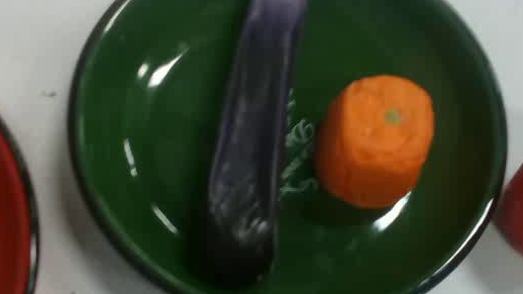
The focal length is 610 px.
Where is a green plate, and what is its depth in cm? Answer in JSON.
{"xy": [158, 56], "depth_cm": 33.6}
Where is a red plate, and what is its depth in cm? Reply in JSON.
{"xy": [5, 220], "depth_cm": 29.4}
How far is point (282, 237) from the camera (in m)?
0.323
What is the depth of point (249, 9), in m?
0.320
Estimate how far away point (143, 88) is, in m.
0.332
